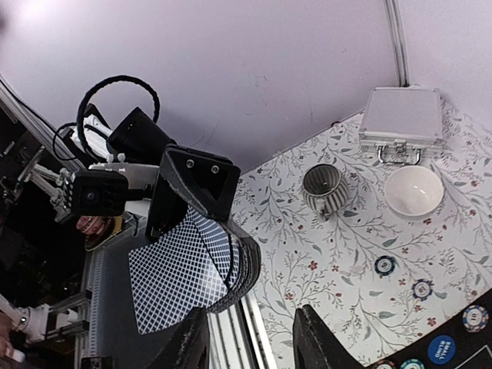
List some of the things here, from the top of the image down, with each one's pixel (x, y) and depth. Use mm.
silver metal case: [402, 125], 528 mm
striped mug: [325, 190], 559 mm
white bowl: [411, 191], 460 mm
poker chip: [384, 265], 419 mm
poker chip: [422, 289], 356 mm
poker chip: [442, 350], 272 mm

